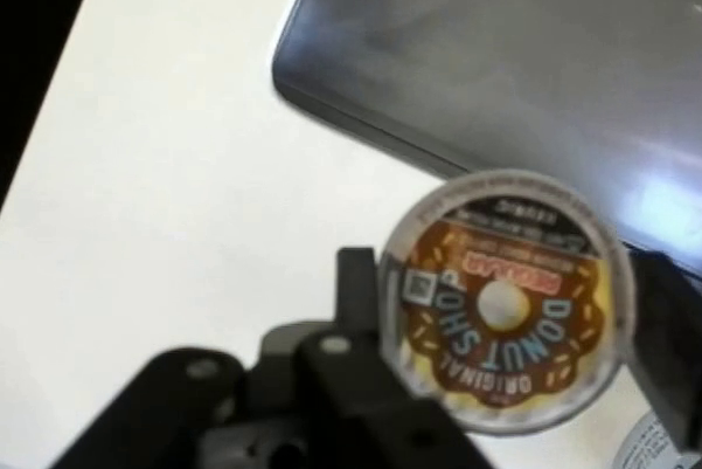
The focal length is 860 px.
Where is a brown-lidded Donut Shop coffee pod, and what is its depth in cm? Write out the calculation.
Position in the image: (505, 273)
Opposite edges: (499, 171), (515, 432)
Apparent size = sqrt((515 - 499)**2 + (432 - 171)**2) = 261 px
Physical size ~ 4.8 cm
Depth = focal length * physical size / apparent size = 860 * 4.8 / 261 = 15.8 cm
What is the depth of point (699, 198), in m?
0.569
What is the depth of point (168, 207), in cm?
37.9
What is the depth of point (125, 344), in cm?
39.2
